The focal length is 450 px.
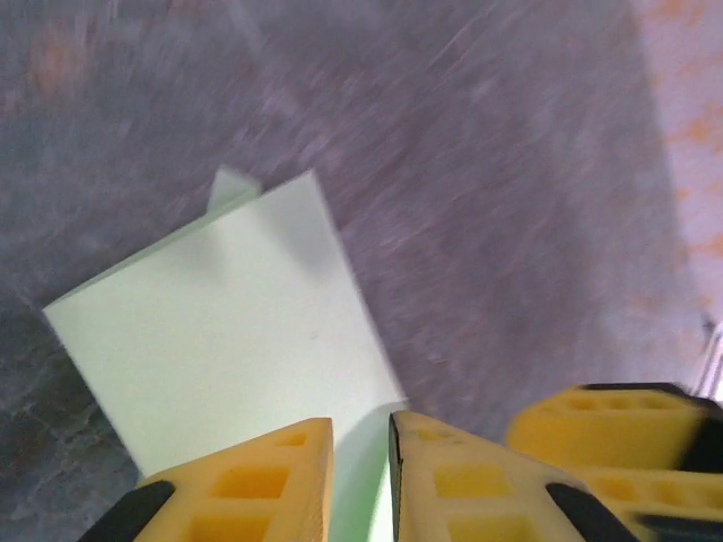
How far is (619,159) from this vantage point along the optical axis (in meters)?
0.390

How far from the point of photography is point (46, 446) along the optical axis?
0.106 metres

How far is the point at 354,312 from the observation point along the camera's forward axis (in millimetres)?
172

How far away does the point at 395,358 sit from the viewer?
0.185 meters

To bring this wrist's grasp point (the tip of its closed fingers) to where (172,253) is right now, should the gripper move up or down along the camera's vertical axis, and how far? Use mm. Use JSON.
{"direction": "up", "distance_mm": 40}

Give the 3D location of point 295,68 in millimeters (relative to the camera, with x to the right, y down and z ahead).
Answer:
(-23, -76, 165)

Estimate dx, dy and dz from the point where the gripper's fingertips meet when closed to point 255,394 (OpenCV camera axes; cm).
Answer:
(-3.3, 0.4, 4.5)

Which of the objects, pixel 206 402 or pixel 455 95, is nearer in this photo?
pixel 206 402

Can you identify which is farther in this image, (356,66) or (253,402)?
(356,66)

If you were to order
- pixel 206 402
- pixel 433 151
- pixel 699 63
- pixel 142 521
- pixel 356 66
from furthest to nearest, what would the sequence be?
1. pixel 699 63
2. pixel 433 151
3. pixel 356 66
4. pixel 206 402
5. pixel 142 521

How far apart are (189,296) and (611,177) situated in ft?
1.210

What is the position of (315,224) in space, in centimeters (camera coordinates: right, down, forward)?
(-1.5, -1.8, 16.3)

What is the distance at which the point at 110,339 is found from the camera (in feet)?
0.378

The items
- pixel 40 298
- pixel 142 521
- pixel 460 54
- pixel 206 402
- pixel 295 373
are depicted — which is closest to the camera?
pixel 142 521

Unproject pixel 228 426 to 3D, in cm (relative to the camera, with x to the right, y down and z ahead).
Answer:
(-3.8, 4.6, 13.2)

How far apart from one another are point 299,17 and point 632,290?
1.156ft

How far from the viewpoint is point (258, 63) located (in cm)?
15.4

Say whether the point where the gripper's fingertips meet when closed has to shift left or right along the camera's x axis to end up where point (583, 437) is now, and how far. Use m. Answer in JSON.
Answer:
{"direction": "right", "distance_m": 0.082}

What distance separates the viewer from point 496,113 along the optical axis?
0.844 ft

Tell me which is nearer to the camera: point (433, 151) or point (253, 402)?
point (253, 402)

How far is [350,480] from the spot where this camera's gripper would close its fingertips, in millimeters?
80

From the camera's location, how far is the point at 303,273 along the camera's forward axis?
15.6cm

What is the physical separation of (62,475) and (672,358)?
50.8 centimetres

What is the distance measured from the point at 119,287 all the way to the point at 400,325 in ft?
0.361

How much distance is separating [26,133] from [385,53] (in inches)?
5.73

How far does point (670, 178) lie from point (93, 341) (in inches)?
23.01

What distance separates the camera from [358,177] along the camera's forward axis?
0.592 ft
